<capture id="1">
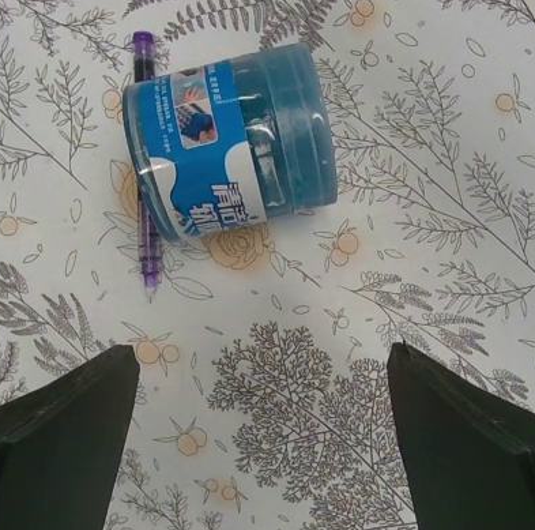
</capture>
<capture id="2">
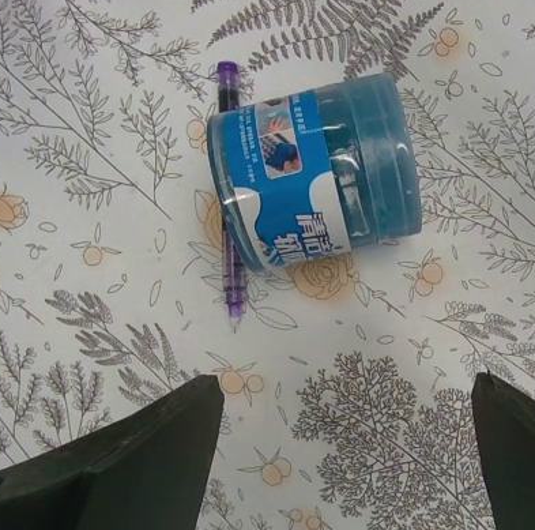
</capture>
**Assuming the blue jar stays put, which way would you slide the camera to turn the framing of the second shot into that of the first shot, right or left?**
right

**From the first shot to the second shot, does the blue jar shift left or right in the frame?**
right

